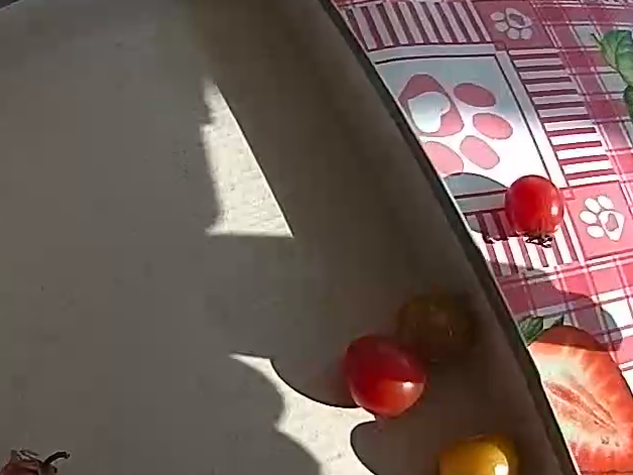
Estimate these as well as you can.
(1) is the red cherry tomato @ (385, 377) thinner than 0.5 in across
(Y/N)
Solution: N
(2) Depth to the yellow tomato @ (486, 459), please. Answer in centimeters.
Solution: It's 16.3 cm away.
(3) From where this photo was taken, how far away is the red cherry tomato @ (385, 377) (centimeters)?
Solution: The red cherry tomato @ (385, 377) sits about 17.3 cm away.
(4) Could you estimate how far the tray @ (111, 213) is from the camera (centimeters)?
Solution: About 20.5 cm from the camera.
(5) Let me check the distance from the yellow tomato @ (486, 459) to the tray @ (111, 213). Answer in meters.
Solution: It comes to 0.142 m.
